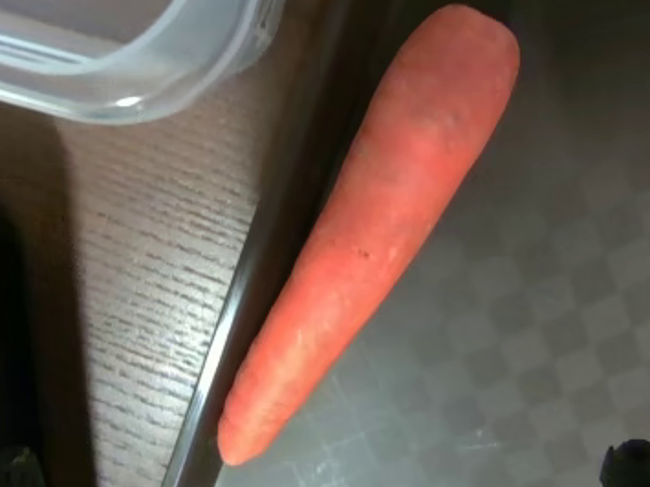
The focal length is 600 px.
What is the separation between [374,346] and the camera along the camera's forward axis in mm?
182

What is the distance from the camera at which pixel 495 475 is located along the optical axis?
0.615ft

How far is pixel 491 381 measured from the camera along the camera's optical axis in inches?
7.14

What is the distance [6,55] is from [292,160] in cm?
8.6

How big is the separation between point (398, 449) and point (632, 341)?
0.079 m

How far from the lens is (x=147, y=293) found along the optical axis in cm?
18.3

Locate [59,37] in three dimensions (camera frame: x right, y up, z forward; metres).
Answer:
(-0.075, 0.058, 0.168)

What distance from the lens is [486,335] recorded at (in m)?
0.179

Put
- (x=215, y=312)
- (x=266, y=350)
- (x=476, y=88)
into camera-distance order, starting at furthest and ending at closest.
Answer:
(x=215, y=312)
(x=266, y=350)
(x=476, y=88)

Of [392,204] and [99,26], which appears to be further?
[99,26]

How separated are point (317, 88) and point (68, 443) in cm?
14.1

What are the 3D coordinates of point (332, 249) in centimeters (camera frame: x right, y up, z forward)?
(0.2, -0.2, 15.0)

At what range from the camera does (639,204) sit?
168mm

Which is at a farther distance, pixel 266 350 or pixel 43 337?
pixel 43 337

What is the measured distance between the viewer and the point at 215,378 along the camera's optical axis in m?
0.185

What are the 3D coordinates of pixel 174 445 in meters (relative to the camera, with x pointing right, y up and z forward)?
(-0.050, -0.067, 0.194)

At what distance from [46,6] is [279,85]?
0.068 meters

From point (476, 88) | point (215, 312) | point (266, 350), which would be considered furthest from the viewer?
point (215, 312)

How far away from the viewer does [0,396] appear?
6.44 inches

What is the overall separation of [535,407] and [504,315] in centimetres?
3.2

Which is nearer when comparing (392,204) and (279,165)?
(392,204)

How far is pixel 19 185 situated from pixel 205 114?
0.061m

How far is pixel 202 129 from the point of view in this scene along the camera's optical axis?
172 mm
